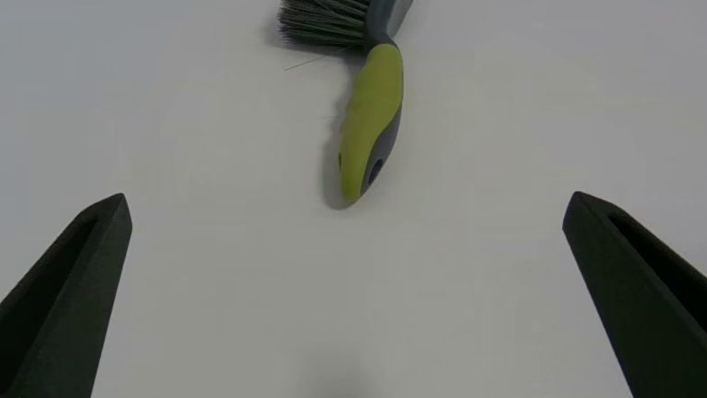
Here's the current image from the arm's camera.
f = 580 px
Let me know whether the point at (466, 312) is farther from the camera than 10 cm. (Y/N) Answer: Y
Quick one: depth of the point at (705, 24)? No need to be exact. Answer: ~47 cm
For my depth test, please say which of the point at (299, 100) and the point at (584, 386) is the farther object. Answer: the point at (299, 100)
Tell me whether the point at (1, 264) is closer to the camera than the point at (627, 301). (Y/N) Answer: N
Where along the depth axis is the point at (551, 298), counting from the camera? No need to be exact. Answer: ~24 cm
